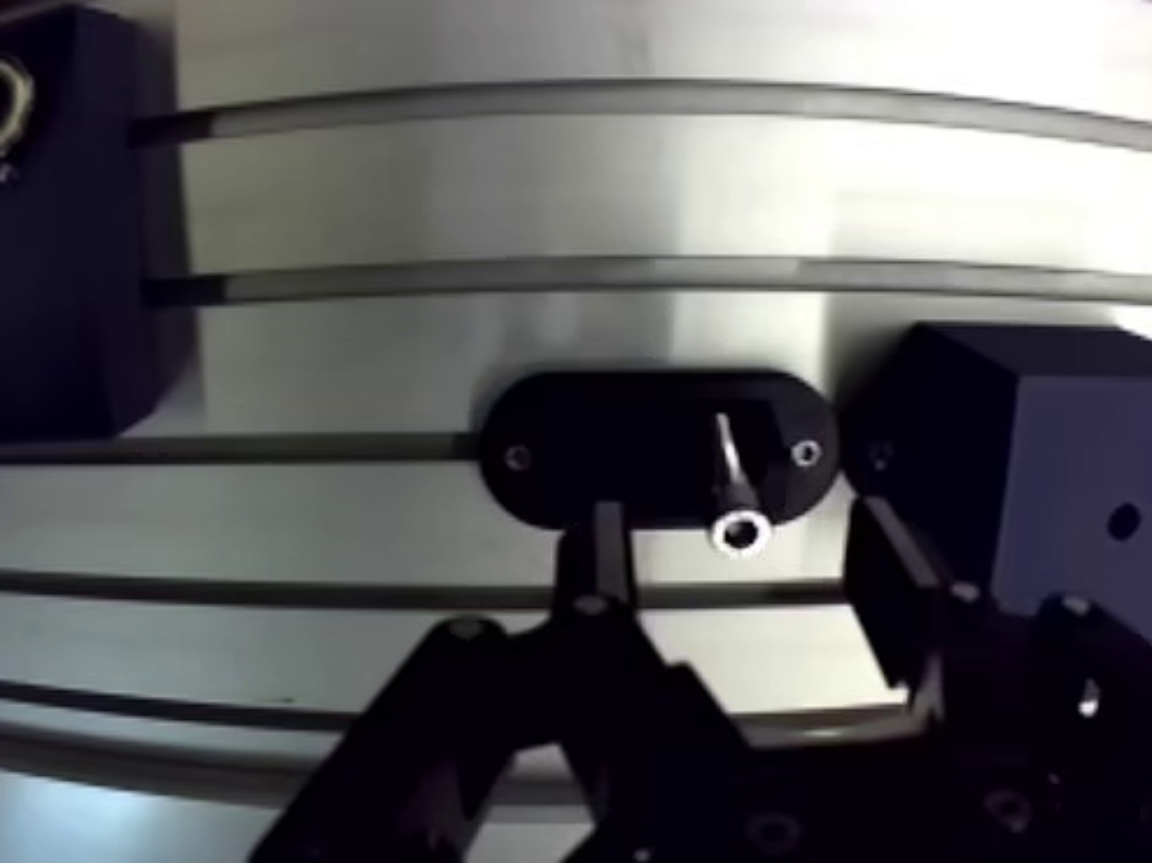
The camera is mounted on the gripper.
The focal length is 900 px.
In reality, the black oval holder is 4.4 centimetres wide.
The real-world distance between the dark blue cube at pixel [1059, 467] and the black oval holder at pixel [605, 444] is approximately 12.1 centimetres.
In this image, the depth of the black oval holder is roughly 24.7 centimetres.
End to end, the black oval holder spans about 10.3 centimetres.
